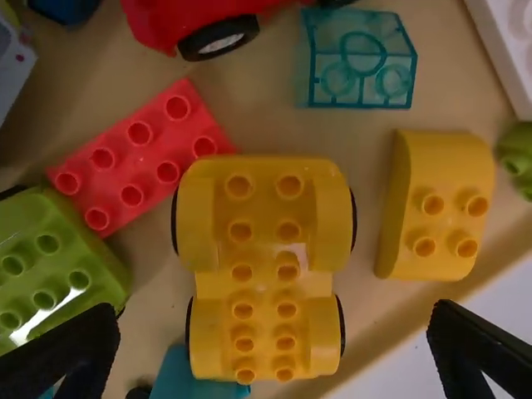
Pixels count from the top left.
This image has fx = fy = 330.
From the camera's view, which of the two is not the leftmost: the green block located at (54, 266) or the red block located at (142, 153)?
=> The red block
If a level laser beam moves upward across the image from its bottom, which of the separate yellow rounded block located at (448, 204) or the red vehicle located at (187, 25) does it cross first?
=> The separate yellow rounded block
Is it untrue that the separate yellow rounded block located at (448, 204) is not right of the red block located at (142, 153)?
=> Yes
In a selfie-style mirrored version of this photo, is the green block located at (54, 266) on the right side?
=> Yes
